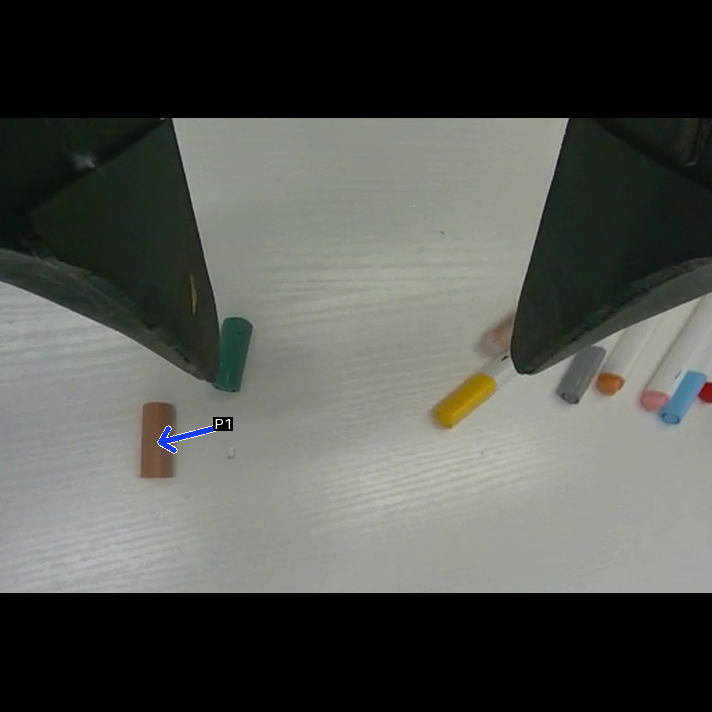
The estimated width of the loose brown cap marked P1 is 0.013 metres.
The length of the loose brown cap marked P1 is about 0.031 metres.
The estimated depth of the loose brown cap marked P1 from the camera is 0.220 metres.
